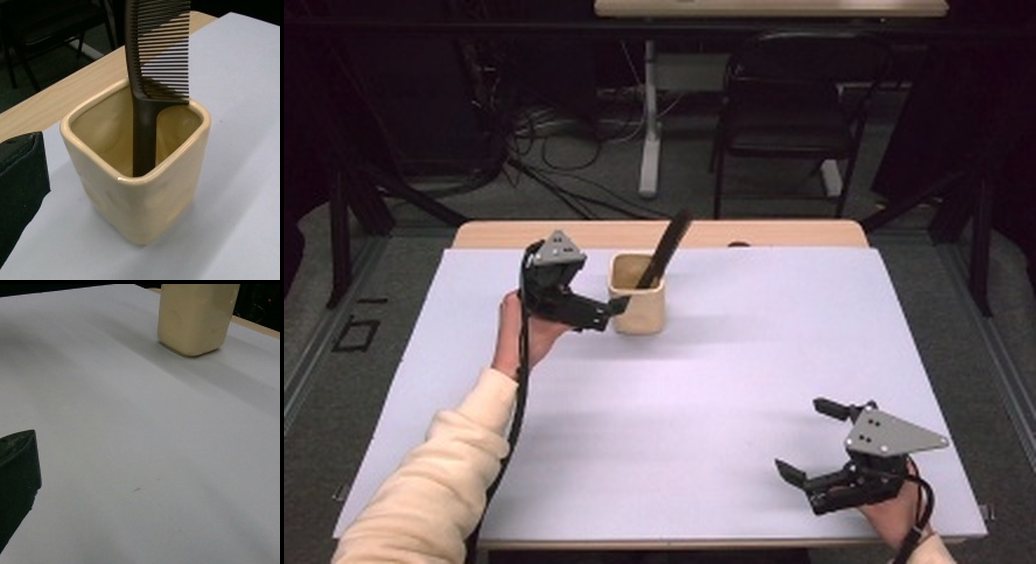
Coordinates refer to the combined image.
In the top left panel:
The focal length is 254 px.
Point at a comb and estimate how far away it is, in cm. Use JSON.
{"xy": [159, 52], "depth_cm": 18.1}
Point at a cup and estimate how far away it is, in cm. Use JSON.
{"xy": [139, 193], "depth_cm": 14.5}
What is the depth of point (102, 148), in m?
0.219
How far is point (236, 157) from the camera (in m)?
0.283
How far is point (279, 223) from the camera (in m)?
0.235
